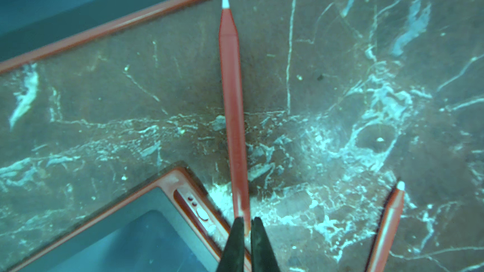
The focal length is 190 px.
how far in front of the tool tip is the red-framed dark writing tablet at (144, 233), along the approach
Approx. 0.9 centimeters
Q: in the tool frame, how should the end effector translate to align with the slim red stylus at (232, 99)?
Left: 0.8 centimeters, up: 5.5 centimeters
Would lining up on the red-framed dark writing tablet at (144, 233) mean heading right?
No
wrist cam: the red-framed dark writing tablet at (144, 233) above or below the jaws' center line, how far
Down: 1.8 centimeters
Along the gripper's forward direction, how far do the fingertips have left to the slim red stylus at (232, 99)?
Approx. 2.3 centimeters
